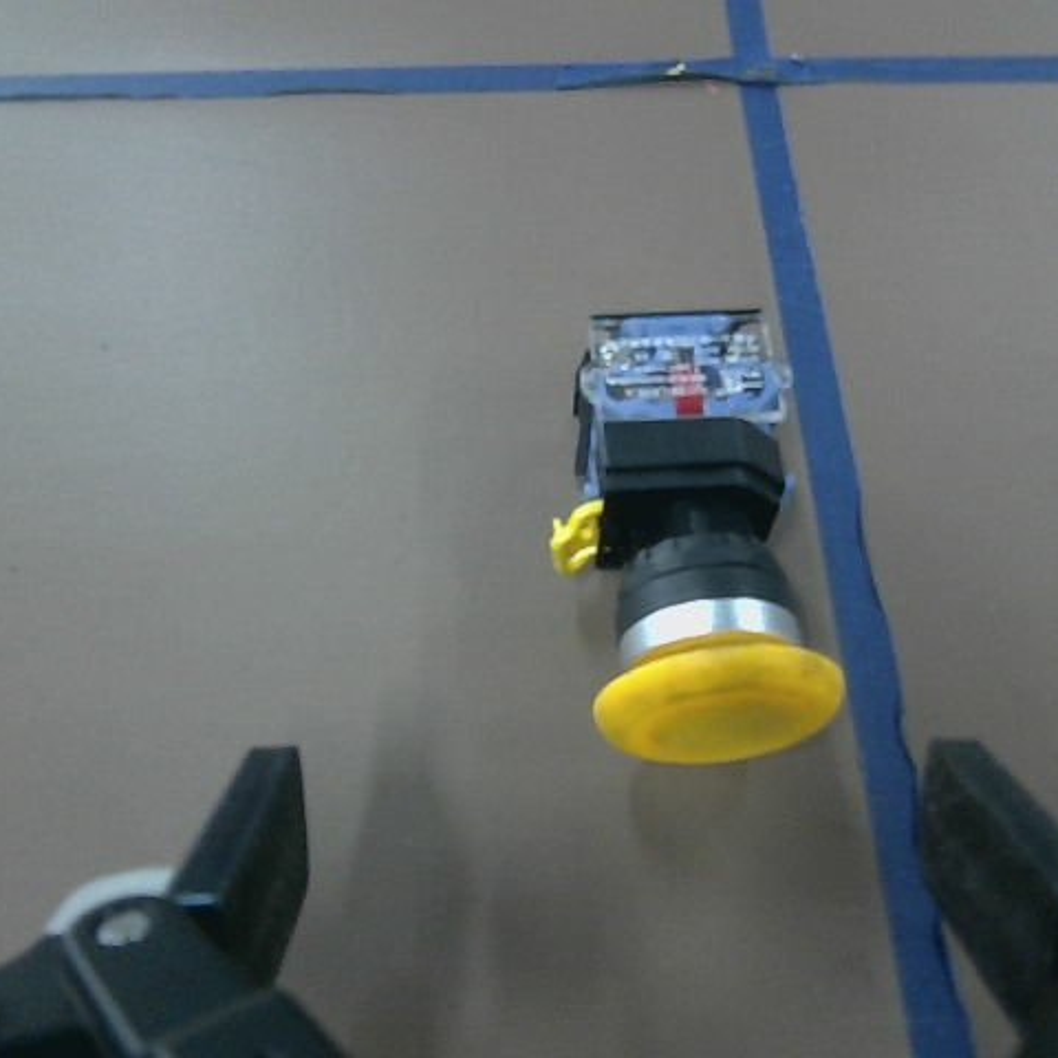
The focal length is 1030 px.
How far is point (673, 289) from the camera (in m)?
0.229
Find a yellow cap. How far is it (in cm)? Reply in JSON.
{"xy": [730, 695], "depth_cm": 15.6}
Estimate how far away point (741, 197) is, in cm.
24.3
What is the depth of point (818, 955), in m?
0.163
